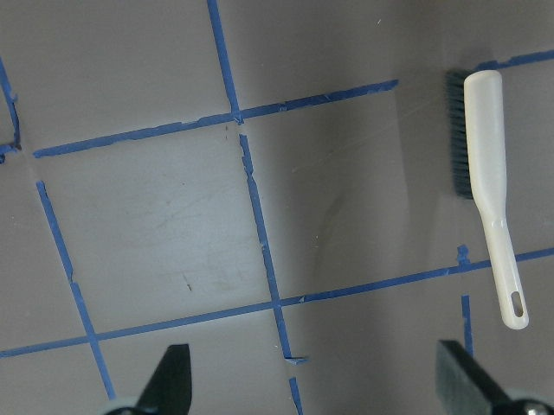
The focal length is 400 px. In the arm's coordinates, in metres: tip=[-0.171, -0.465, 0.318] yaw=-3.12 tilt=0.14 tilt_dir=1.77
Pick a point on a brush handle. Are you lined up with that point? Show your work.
Brush handle: pixel (481, 86)
Where the gripper would land: (282, 190)
Offset right in the picture ~ 0.203 m
Offset up in the picture ~ 0.116 m
Picture right, in the arm's axes = (cos(yaw), sin(yaw)) = (cos(-3.12), sin(-3.12)) = (-1.000, -0.022)
Picture up, in the arm's axes = (-sin(yaw), cos(yaw)) = (0.022, -1.000)
Move = offset right * picture right + offset up * picture up = 0.203 * (-1.000, -0.022) + 0.116 * (0.022, -1.000) = (-0.200, -0.120) m
Target = tip + move = (-0.171, -0.465) + (-0.200, -0.120) = (-0.371, -0.585) m
Distance to move = sqrt((-0.200)**2 + (-0.120)**2) = 0.233 m
Lined up (within 0.02 m)? 0.233 >= 0.02, so no
